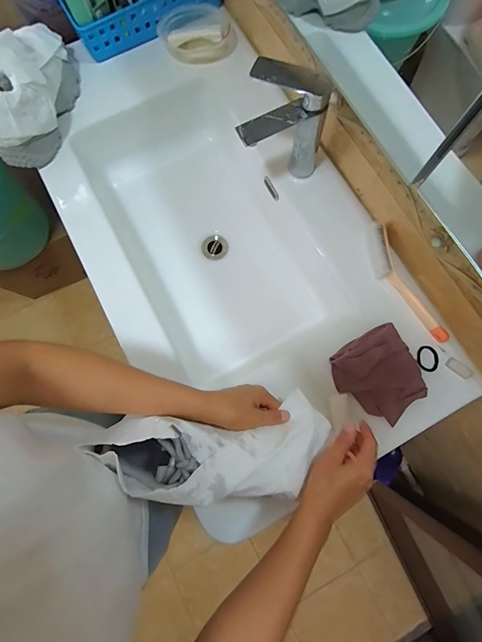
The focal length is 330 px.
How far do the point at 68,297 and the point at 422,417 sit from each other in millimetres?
1401

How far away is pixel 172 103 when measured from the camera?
71.2cm

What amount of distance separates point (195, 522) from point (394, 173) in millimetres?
1339

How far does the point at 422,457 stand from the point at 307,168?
100.5 cm

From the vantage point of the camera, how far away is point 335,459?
0.409 metres

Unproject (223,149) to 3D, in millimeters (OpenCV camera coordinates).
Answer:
(-42, -423, 803)

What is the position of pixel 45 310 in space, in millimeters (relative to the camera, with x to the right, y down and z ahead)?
(-826, -45, 1421)

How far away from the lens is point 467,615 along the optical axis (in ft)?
3.748

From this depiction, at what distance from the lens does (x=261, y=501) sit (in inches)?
19.98

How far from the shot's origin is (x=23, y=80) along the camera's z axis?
553mm

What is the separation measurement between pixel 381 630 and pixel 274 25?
5.888 feet

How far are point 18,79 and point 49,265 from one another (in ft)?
2.512

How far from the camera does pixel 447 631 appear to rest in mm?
1140

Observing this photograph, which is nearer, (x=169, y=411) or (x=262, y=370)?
(x=169, y=411)

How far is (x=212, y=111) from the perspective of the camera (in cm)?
74.6

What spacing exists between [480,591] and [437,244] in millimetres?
1381

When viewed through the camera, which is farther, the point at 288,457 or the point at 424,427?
the point at 424,427

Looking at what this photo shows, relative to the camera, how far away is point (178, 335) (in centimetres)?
74.7

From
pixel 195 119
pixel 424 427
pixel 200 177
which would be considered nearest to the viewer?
pixel 424 427

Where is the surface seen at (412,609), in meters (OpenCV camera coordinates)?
(0.622, 1.044, 1.179)

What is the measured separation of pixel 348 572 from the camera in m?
1.208

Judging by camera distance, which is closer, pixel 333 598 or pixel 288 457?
pixel 288 457

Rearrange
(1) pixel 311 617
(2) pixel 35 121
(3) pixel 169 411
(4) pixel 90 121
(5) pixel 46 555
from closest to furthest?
1. (5) pixel 46 555
2. (3) pixel 169 411
3. (2) pixel 35 121
4. (4) pixel 90 121
5. (1) pixel 311 617
